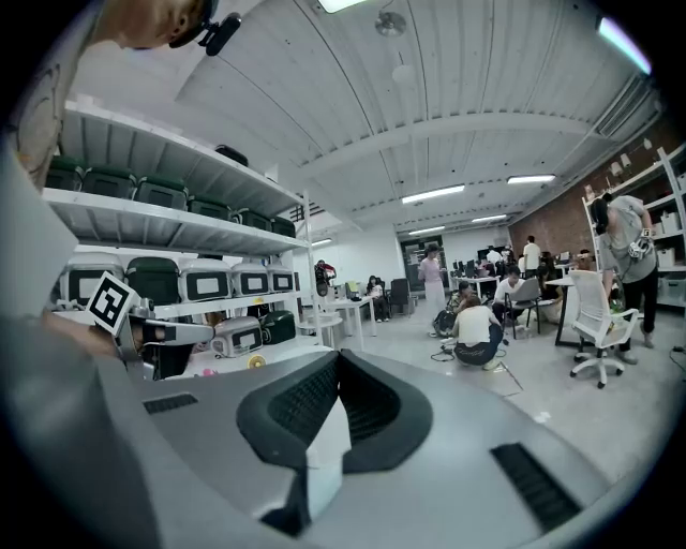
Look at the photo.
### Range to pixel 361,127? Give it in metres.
1.66 m

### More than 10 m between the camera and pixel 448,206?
no

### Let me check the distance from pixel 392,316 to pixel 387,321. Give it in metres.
0.37 m

